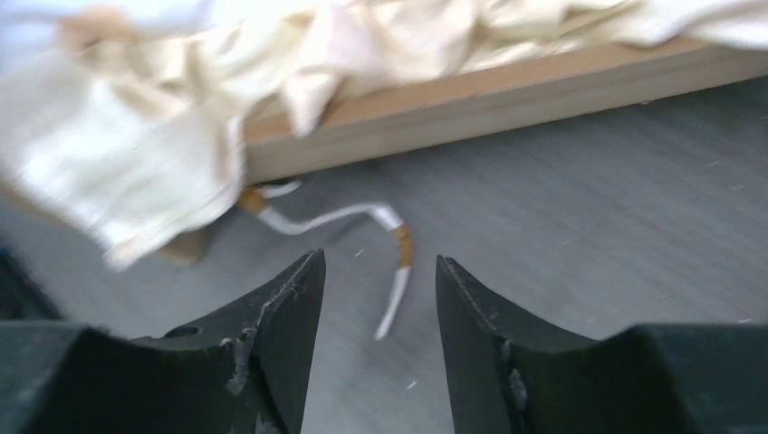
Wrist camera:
In the pointing direction, the distance still to close between the jaws and the white strip at (404,271) is 6.3 centimetres.
Measured left/right from the fingertips, the white strip at (404,271) sits 1.5 centimetres right.
